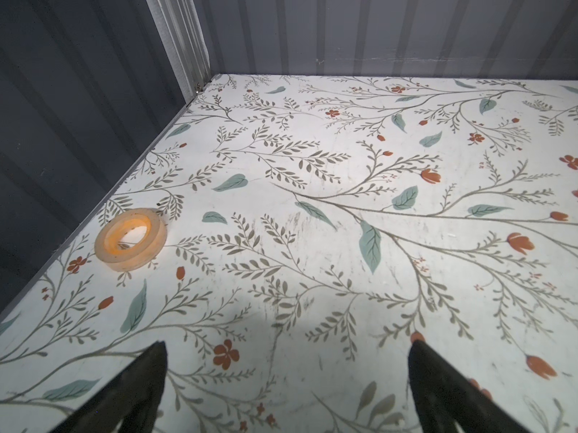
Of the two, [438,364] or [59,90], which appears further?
[59,90]

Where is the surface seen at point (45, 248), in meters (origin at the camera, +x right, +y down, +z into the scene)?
(-0.245, 0.030, 0.242)

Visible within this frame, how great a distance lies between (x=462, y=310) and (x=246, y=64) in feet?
1.398

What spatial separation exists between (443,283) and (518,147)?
0.162 m

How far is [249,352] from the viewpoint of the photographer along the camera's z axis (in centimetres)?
13.8

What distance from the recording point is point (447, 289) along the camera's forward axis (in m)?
0.151

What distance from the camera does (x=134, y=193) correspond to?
0.225 meters

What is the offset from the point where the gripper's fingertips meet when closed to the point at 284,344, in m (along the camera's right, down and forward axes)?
(-0.001, 0.018, 0.045)

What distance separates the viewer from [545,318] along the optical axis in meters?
0.137

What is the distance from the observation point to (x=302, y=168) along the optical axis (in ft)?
0.749

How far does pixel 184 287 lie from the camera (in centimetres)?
16.5

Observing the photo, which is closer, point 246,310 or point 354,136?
point 246,310

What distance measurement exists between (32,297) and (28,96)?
0.554 feet

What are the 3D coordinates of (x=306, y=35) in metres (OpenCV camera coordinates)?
(0.026, -0.247, 0.354)

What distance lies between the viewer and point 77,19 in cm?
24.4

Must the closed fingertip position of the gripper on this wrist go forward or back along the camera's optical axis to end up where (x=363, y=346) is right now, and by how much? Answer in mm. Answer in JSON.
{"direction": "forward", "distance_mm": 41}

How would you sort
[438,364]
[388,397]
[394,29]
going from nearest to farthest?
[438,364]
[388,397]
[394,29]

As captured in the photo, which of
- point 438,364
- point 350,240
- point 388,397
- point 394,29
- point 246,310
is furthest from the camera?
point 394,29

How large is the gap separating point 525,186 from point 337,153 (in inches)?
5.93

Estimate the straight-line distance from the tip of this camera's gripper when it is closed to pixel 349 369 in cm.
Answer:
5.5

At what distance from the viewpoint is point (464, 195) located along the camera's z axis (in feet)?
0.634

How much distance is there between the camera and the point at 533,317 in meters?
0.138

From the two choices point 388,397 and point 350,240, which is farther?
point 350,240

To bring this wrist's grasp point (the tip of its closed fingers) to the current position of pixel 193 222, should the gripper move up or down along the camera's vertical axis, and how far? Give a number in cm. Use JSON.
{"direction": "up", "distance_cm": 4.6}

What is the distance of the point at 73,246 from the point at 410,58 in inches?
17.51

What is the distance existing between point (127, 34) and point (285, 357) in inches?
15.29

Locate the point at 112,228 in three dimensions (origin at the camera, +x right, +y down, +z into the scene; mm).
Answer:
(-138, 9, 188)
